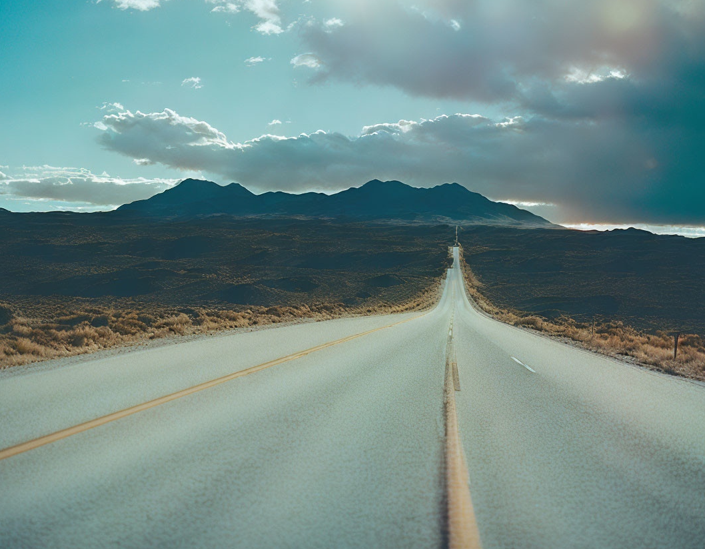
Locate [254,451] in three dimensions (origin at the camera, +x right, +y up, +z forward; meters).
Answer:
(-1.03, -1.85, 4.89)

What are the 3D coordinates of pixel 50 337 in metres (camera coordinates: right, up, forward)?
(-9.18, -1.93, 14.18)

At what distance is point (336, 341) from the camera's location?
1575 centimetres

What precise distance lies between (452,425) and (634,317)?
4811 centimetres

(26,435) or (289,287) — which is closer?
(26,435)

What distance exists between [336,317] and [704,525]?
27.1 meters

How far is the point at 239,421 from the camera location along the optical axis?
19.6 feet

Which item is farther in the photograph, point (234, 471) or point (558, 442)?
point (558, 442)

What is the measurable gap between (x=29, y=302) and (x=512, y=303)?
53579mm

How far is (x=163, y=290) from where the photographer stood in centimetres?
5750

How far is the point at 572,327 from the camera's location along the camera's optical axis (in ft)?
99.0

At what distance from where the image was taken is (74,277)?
209ft

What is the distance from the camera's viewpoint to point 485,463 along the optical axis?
488 cm

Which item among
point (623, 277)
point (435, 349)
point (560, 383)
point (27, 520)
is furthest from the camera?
point (623, 277)

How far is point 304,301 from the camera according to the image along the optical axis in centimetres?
5384

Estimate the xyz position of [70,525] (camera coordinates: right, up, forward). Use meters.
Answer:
(-2.01, -1.79, 3.35)

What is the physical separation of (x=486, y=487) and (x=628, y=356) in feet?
46.9

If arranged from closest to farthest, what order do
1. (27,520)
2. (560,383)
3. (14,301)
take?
(27,520), (560,383), (14,301)

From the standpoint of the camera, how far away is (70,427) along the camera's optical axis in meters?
5.54

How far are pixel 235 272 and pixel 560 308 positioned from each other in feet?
153

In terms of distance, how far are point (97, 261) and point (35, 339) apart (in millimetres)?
73929

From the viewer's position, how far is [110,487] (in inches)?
156

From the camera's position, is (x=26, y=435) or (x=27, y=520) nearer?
(x=27, y=520)
